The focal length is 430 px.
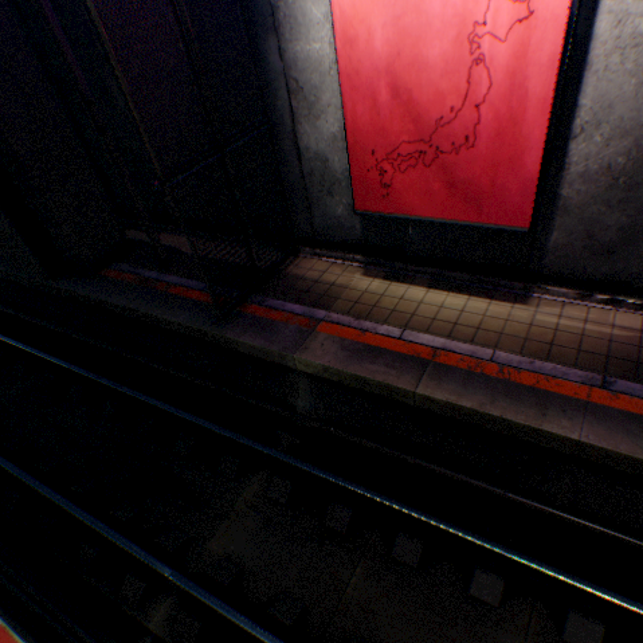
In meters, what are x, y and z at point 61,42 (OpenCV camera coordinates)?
(-3.95, -4.19, 7.13)

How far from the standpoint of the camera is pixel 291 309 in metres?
7.63

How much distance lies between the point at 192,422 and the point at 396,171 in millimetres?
5155

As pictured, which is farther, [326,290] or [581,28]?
[326,290]

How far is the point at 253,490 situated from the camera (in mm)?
6311

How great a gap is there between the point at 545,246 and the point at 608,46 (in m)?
2.46

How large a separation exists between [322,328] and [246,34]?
4490 millimetres

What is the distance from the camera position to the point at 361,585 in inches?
197

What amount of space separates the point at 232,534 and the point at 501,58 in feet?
22.1

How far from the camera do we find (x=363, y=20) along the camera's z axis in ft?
17.8

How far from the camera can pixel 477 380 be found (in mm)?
5696

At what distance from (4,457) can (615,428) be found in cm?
942

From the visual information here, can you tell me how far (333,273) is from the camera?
8314mm

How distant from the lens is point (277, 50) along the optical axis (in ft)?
22.7

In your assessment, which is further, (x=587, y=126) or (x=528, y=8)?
(x=587, y=126)

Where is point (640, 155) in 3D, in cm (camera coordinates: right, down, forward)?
(385, -197, 528)

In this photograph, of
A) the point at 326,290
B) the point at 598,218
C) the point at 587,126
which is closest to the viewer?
the point at 587,126

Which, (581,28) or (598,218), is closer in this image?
(581,28)

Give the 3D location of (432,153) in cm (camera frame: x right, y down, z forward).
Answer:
(149, -218, 590)

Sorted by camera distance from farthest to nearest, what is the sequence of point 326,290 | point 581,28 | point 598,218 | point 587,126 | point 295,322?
point 326,290 → point 295,322 → point 598,218 → point 587,126 → point 581,28

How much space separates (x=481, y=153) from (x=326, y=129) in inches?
108

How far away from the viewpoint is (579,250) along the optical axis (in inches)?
247

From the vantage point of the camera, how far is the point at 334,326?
7.08 metres
